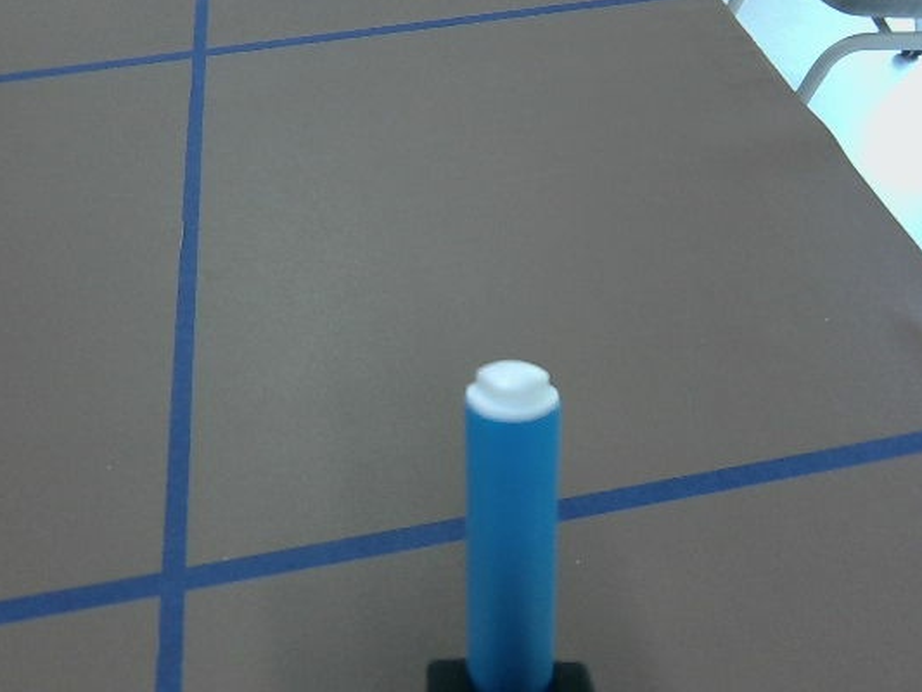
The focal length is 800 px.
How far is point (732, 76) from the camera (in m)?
0.556
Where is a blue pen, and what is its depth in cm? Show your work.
Pixel: (512, 405)
Endpoints: (467, 525), (556, 525)
Span in the image = 556 - 467 = 89 px
Actual span ≈ 1.8 cm
Depth = focal length · actual span / span in the image = 800 · 1.8 / 89 = 16.2 cm
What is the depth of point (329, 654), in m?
0.314
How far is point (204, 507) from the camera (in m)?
0.356
